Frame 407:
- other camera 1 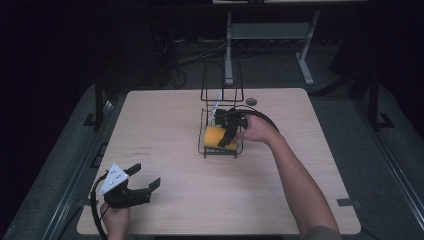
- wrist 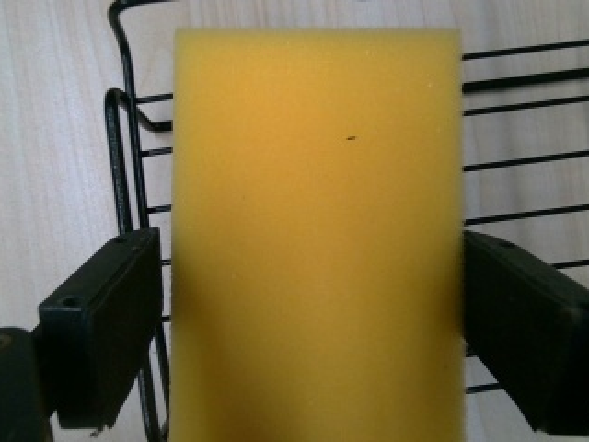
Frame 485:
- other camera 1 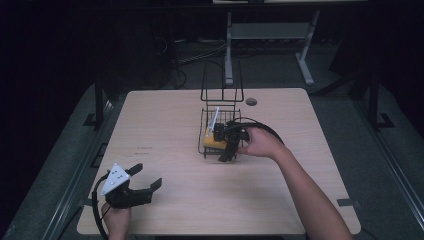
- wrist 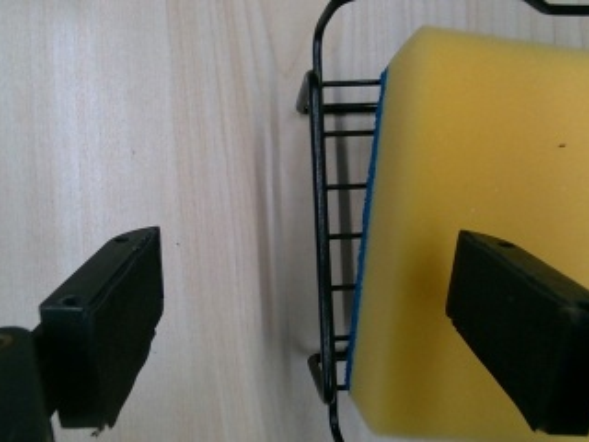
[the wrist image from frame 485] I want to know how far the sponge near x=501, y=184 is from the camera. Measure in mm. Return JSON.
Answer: {"estimate_mm": 113}
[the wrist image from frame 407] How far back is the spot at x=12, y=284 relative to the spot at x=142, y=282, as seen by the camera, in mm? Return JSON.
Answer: {"estimate_mm": 75}
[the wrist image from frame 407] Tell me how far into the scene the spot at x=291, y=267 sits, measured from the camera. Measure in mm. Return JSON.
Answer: {"estimate_mm": 95}
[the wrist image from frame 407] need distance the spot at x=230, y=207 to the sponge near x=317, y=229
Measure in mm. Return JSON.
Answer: {"estimate_mm": 21}
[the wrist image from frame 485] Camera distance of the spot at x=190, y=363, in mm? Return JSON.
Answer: {"estimate_mm": 167}
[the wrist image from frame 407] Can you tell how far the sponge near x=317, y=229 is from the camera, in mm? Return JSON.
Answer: {"estimate_mm": 96}
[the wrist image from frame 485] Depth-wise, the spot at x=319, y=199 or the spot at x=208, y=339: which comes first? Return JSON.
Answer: {"estimate": "spot at x=319, y=199"}
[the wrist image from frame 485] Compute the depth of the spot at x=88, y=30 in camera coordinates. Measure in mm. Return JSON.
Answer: {"estimate_mm": 160}
